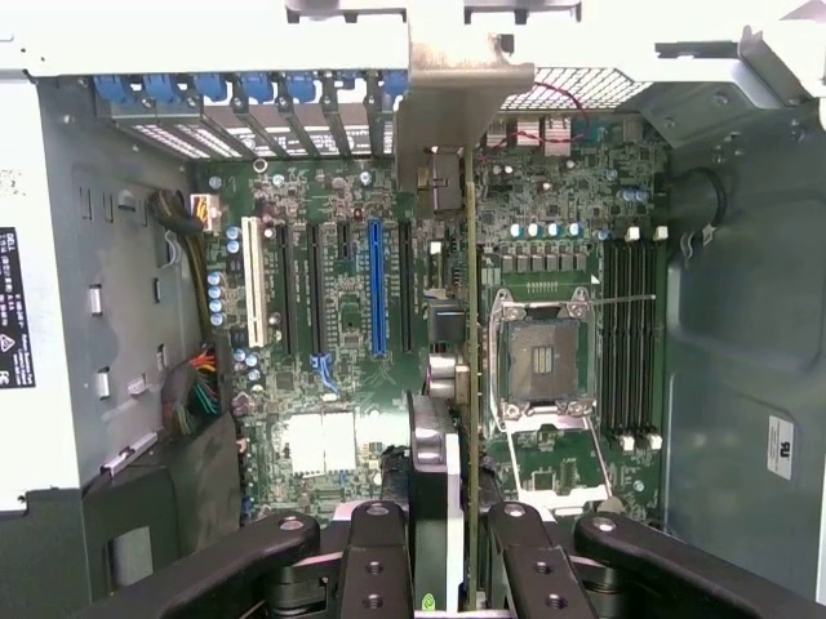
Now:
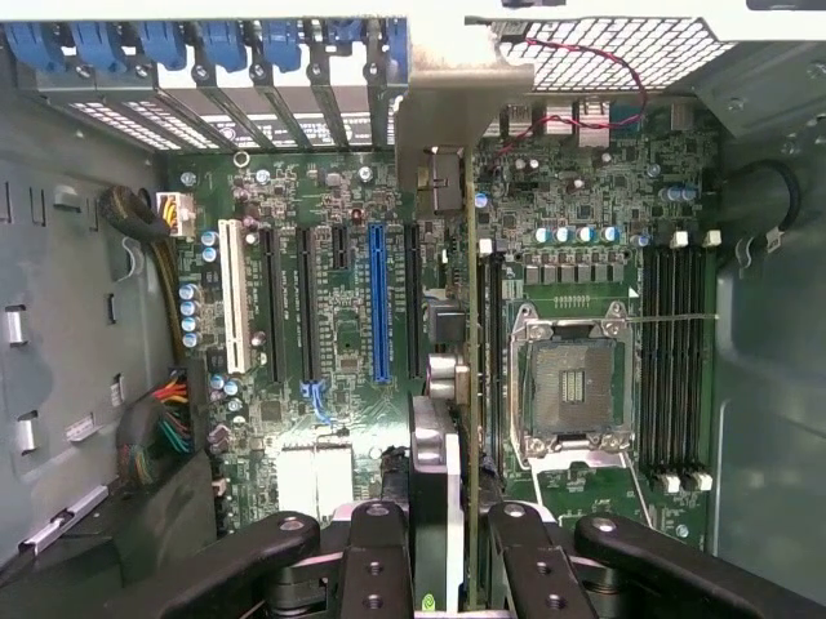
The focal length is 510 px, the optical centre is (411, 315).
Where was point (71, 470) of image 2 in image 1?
[131, 416]
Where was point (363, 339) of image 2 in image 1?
[363, 319]
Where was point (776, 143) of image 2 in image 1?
[708, 153]
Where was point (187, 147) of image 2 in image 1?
[216, 156]
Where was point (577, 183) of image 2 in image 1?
[545, 186]
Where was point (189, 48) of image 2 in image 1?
[228, 84]
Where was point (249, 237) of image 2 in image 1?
[267, 232]
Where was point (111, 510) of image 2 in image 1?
[162, 450]
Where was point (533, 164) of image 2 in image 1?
[508, 170]
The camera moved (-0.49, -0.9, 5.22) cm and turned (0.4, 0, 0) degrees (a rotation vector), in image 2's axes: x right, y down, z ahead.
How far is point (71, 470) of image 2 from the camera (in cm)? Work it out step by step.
Match in image 1: (131, 416)
Lens distortion: small
With the camera's turn undone = (131, 416) rotated by (-0.4, 0, 0) degrees = (131, 420)
Shift in x = 131 - 71 = 60 px
Pixels from centre = 131 - 411 = -280 px
Depth = (focal length · move right - pixels from centre · move ahead) / shift = (510 · (-0.49) - (-280) · 5.22) / 60 = (-249.9 - (-1461.6)) / 60 = 1211.7 / 60 = 20.2 cm
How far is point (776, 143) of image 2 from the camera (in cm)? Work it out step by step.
Match in image 1: (708, 153)
Lens distortion: small
With the camera's turn undone = (708, 153) rotated by (-0.4, 0, 0) degrees = (707, 157)
Shift in x = 707 - 776 = -69 px
Pixels from centre = 707 - 411 = 296 px
Depth = (focal length · move right - pixels from centre · move ahead) / shift = (510 · (-0.49) - 296 · 5.22) / (-69) = (-249.9 - 1545.12) / (-69) = -1795.02 / (-69) = 26.0 cm
